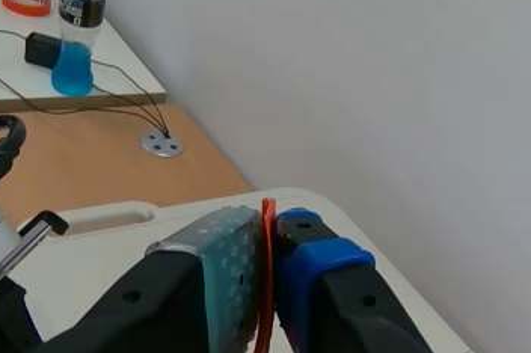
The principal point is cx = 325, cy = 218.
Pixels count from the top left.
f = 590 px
**What are the coordinates, in metres, of the blue solution in a camera-centered frame with axes x right, y down, z forward?**
[-0.439, -0.245, 1.022]

